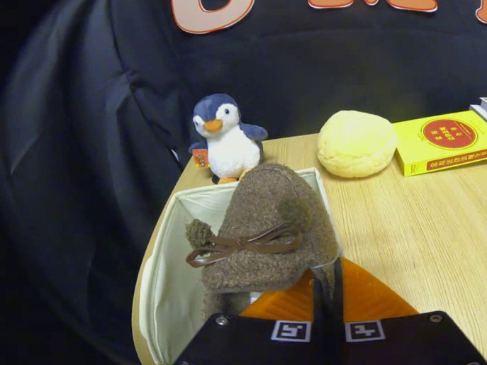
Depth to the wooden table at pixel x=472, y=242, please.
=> It's roughly 0.223 m from the lens.
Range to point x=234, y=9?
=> 0.477 m or so.
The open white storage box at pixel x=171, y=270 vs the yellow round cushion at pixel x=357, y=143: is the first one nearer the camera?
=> Yes.
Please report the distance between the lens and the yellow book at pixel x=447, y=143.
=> It's 0.339 m away.
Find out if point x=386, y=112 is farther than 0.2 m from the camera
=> Yes.
